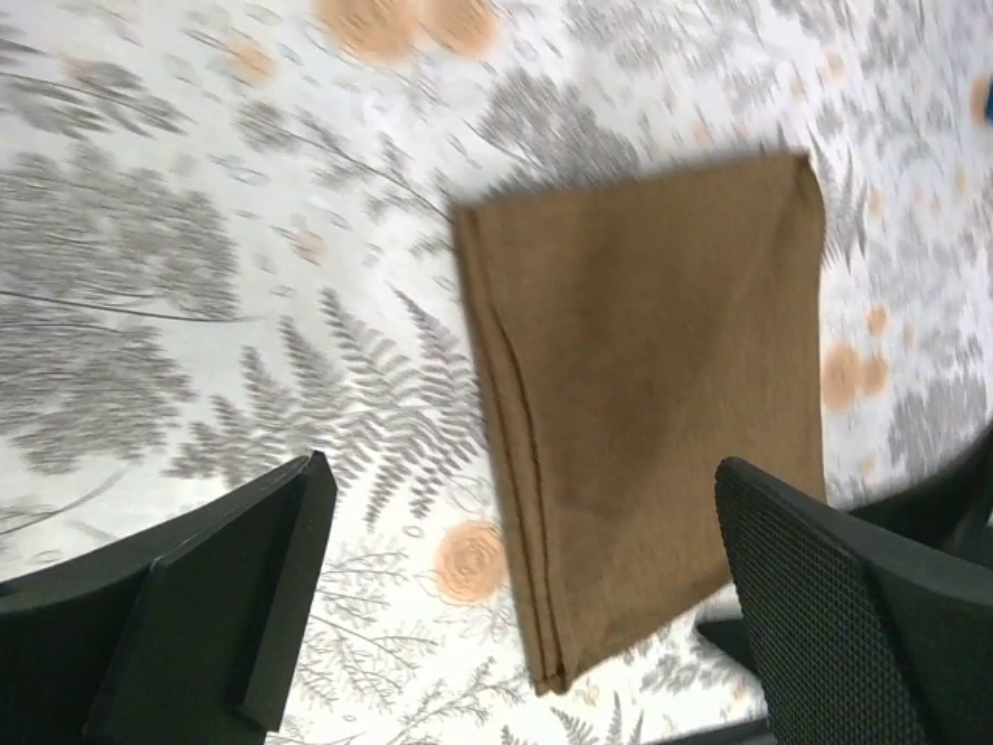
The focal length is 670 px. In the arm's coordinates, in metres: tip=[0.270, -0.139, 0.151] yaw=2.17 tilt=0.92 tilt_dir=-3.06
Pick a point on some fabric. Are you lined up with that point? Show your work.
Fabric: pixel (643, 280)
Going straight down, the gripper lands at: (328, 393)
Offset right in the image ≈ 0.153 m
Offset up in the image ≈ 0.049 m
Image right, in the arm's axes = (cos(yaw), sin(yaw)) = (cos(2.17), sin(2.17)) = (-0.564, 0.826)
Image up, in the arm's axes = (-sin(yaw), cos(yaw)) = (-0.826, -0.564)
Move = offset right · image right + offset up · image up = 0.153 · (-0.564, 0.826) + 0.049 · (-0.826, -0.564) = (-0.127, 0.099) m
New position = tip + move = (0.270, -0.139) + (-0.127, 0.099) = (0.143, -0.040) m
Length of the move = √((-0.127)² + 0.099²) = 0.161 m
Lined up (within 0.02 m)? 0.161 ≥ 0.02, so no
